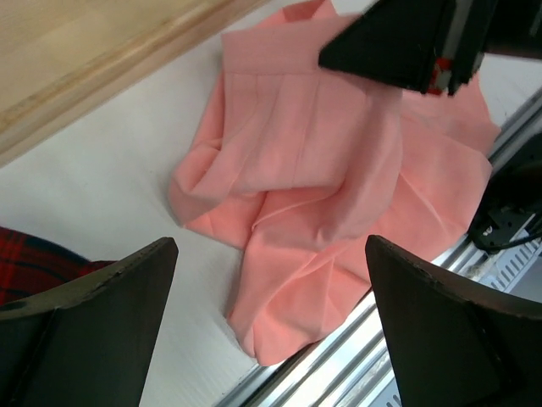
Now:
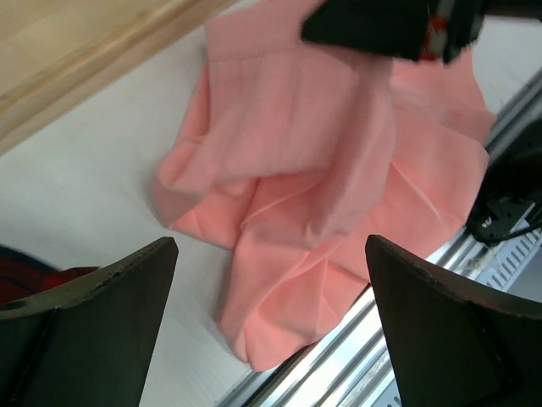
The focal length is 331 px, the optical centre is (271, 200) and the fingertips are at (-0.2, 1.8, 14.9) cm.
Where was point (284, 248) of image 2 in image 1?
[293, 250]
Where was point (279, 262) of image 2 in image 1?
[287, 262]
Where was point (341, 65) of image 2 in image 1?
[356, 90]
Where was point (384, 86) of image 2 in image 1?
[394, 109]
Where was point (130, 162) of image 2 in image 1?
[148, 162]
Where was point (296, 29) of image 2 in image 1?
[314, 55]
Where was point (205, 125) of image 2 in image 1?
[220, 130]
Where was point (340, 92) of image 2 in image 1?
[354, 115]
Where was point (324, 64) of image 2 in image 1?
[340, 89]
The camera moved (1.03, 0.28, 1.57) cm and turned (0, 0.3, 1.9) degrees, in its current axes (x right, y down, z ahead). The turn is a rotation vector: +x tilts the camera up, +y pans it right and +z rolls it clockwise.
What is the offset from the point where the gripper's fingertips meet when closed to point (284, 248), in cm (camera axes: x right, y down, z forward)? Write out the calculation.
Match in image 1: (293, 250)
Lens distortion: small
Without the rotation = (293, 250) rotated by (0, -0.3, -1.9) degrees = (293, 249)
Shift in x = 293 - 284 = 9 px, too small to triangulate
Depth ~ 33.7 cm
Right of the camera = (x - centre x) * depth / focal length = (284 - 271) * 33.7 / 331 = 1.3 cm
Down from the camera = (y - centre y) * depth / focal length = (248 - 200) * 33.7 / 331 = 4.9 cm
Offset = (right, down, depth) - fingertips = (1.3, 4.9, 33.7) - (-0.2, 1.8, 14.9) = (1.5, 3.1, 18.8) cm
Would closing now pinch that exact spot? no
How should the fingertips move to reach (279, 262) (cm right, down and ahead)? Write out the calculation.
Match in image 1: (287, 262)
Lens distortion: small
Without the rotation = (287, 262) rotated by (0, -0.3, -1.9) degrees = (287, 261)
Shift in x = 287 - 279 = 8 px, too small to triangulate
Depth ~ 33.3 cm
Right of the camera = (x - centre x) * depth / focal length = (279 - 271) * 33.3 / 331 = 0.8 cm
Down from the camera = (y - centre y) * depth / focal length = (262 - 200) * 33.3 / 331 = 6.2 cm
Offset = (right, down, depth) - fingertips = (0.8, 6.2, 33.3) - (-0.2, 1.8, 14.9) = (1.0, 4.4, 18.4) cm
Would closing now pinch that exact spot? no
